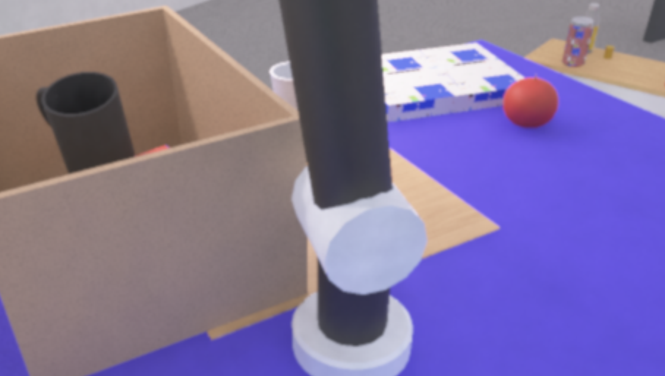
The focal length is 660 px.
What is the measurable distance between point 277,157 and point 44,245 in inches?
8.81

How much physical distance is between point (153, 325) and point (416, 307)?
0.932ft

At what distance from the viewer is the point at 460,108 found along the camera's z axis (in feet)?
3.72

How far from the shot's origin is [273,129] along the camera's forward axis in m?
0.61

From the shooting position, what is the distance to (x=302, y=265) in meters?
0.72

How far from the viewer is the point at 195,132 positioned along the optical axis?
92.9 centimetres

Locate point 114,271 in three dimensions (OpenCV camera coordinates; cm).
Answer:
(-20.0, 7.7, 59.2)

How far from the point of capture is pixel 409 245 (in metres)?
0.56

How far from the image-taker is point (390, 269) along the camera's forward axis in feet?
1.87

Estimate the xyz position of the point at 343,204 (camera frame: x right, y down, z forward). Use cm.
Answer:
(0.8, 1.3, 54.2)

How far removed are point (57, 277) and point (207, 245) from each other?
14.1cm

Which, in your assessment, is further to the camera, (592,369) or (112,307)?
(592,369)

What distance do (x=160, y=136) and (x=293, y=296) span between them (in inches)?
15.47

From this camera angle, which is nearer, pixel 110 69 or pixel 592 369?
pixel 592 369

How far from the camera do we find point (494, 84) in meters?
1.15

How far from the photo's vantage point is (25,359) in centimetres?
58.6
